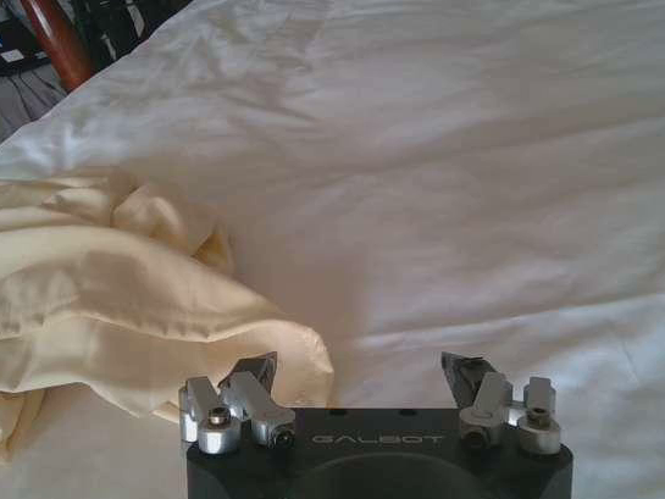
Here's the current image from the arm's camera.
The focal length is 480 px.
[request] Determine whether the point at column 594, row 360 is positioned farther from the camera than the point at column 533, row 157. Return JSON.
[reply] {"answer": false}
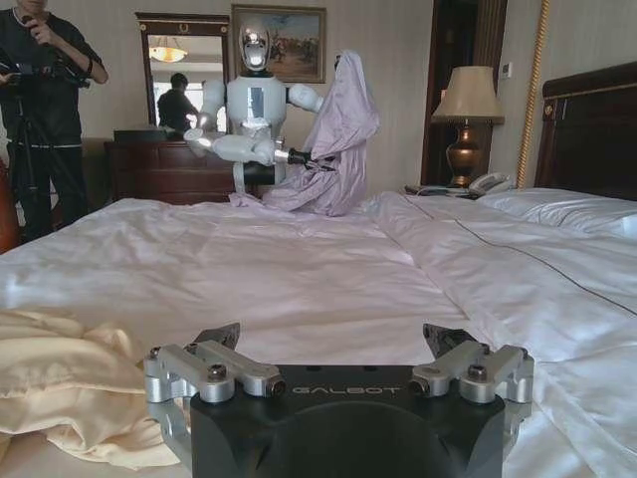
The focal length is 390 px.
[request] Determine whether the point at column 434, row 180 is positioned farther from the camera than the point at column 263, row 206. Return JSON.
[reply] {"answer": true}
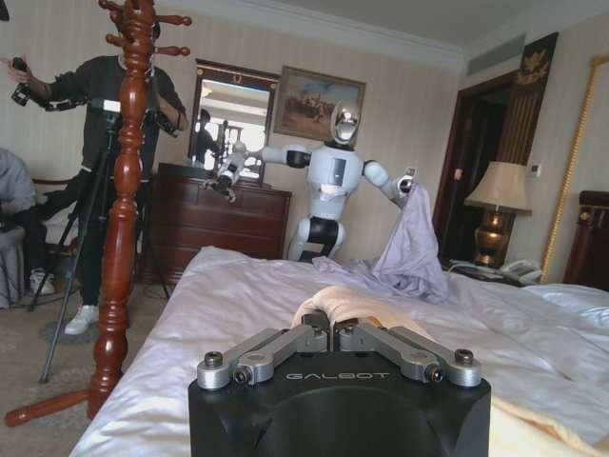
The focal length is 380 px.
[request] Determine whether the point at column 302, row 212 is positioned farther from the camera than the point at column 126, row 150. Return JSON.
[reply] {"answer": true}
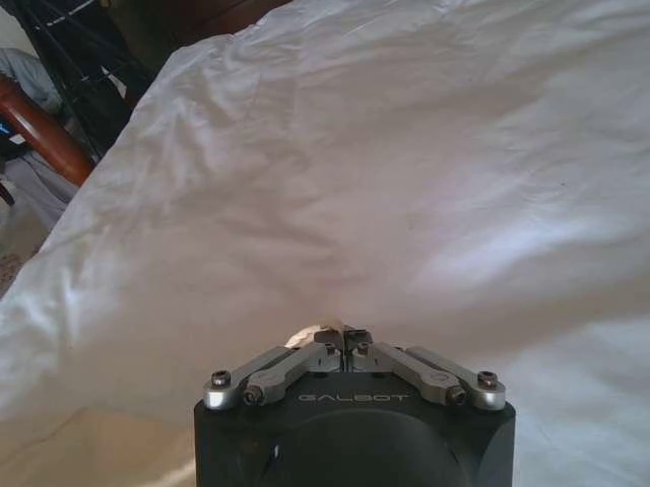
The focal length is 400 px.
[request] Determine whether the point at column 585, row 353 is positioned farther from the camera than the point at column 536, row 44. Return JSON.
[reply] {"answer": false}
